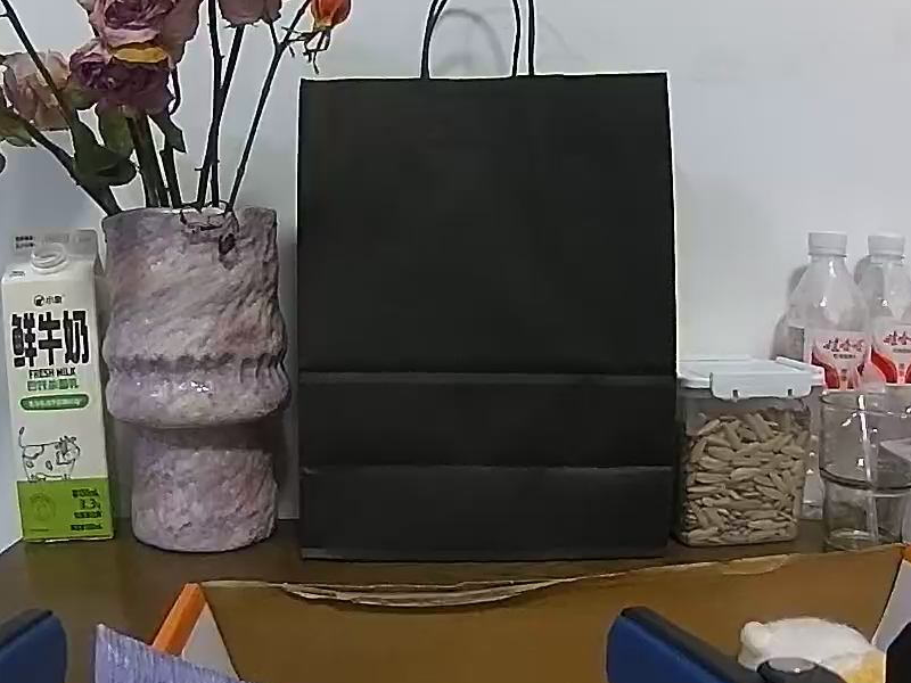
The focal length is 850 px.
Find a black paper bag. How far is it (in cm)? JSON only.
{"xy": [487, 231], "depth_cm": 54.8}
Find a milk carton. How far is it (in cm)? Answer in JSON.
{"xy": [50, 282], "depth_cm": 60.0}
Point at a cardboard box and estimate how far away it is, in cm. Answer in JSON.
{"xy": [493, 668], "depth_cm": 34.8}
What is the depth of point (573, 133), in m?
0.529
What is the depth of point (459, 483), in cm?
56.7
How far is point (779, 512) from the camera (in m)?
0.555
